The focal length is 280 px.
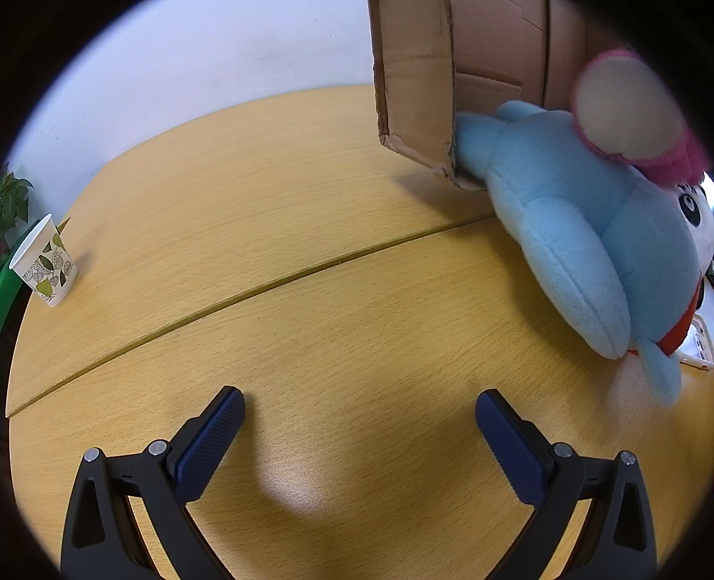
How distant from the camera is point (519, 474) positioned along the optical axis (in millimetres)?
61

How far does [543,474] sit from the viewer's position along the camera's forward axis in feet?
0.163

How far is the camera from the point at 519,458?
64 mm
